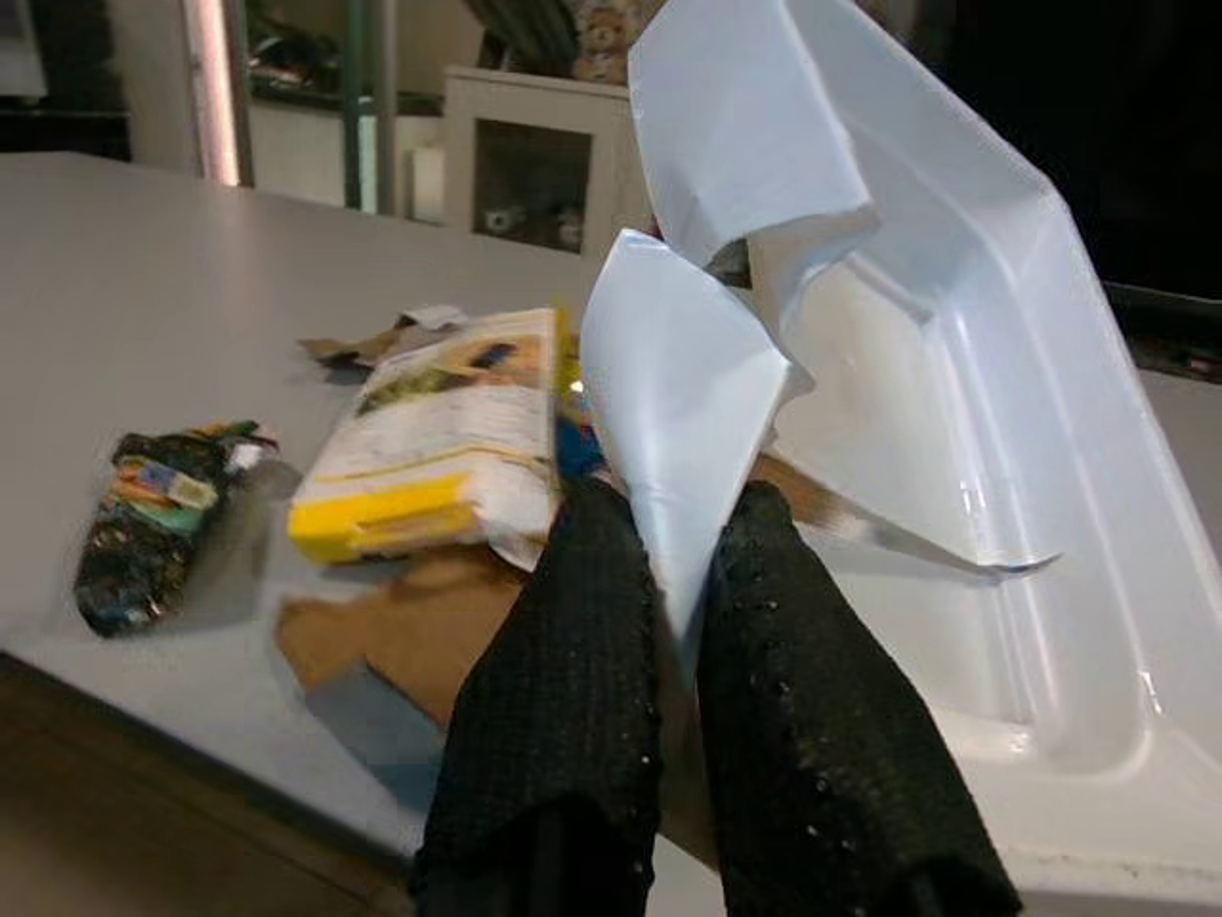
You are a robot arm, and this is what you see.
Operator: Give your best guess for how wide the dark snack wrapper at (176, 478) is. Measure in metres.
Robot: 0.040 metres
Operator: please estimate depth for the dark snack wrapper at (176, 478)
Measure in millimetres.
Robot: 316 millimetres
